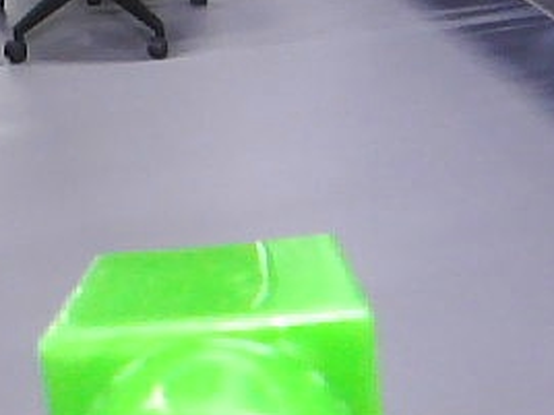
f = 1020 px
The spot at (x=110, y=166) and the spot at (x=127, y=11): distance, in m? Approximately 0.844 metres.
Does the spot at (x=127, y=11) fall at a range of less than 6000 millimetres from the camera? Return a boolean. True
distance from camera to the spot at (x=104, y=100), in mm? Approximately 2491 millimetres.
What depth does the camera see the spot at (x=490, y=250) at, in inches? Approximately 79.3 inches.
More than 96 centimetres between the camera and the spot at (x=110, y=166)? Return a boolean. True
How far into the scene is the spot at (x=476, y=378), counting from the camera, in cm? Approximately 171.4 centimetres.
